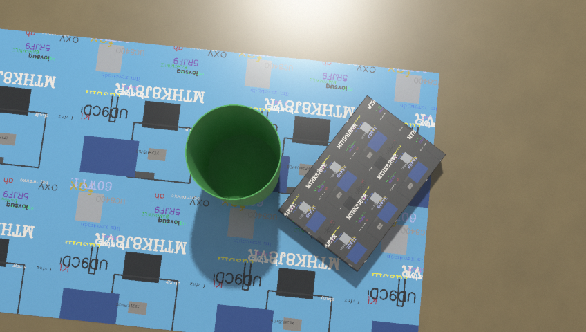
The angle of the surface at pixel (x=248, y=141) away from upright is 90°.
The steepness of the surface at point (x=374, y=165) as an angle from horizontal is 0°.
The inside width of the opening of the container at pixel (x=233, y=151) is 10 cm.
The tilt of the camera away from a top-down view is 7°.
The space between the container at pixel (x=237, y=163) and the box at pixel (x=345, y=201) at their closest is 2 cm.
